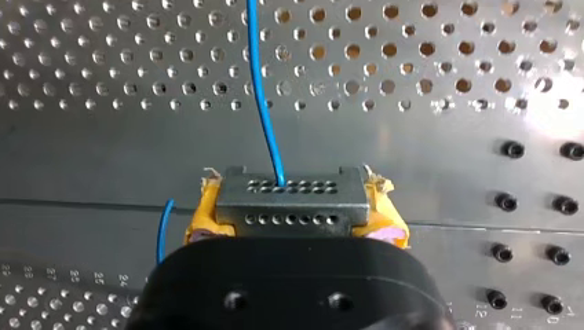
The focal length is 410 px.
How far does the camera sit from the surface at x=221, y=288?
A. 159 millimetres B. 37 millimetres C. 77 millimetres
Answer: C
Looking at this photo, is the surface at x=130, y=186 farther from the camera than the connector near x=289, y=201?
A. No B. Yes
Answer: B
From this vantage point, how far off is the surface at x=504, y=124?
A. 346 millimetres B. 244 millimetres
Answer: B
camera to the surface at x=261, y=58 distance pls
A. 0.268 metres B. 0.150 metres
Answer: A
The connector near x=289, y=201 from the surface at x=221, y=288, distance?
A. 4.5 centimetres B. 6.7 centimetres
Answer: A
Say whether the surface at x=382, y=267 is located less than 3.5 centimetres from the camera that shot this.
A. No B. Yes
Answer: A
